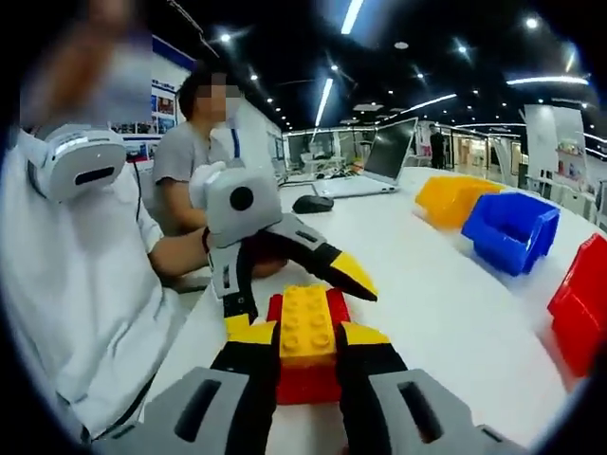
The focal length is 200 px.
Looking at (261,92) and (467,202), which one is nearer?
(467,202)

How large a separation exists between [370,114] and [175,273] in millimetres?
6121

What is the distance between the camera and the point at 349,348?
0.080m

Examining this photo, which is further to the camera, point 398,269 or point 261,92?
point 261,92

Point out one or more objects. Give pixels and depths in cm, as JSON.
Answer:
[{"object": "mouse", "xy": [313, 203], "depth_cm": 46.4}, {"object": "laptop", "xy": [375, 161], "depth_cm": 76.9}, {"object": "red block", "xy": [305, 379], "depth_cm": 8.2}]

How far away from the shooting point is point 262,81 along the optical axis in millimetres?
3262

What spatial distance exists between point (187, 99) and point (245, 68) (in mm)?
3065

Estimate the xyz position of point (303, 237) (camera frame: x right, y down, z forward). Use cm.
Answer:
(-0.5, 0.8, 19.9)

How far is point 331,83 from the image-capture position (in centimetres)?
355.2

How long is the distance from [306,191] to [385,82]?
14.163 ft

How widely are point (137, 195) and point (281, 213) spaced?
338mm

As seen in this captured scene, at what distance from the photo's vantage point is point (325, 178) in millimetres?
935

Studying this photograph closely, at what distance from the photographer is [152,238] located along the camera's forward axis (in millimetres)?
332

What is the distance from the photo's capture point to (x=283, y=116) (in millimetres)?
5501

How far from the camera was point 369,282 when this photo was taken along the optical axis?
0.154 m

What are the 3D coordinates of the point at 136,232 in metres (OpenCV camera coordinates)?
(-0.319, 0.006, 0.269)

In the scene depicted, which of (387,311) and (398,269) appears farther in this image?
(398,269)

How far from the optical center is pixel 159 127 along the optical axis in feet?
4.171
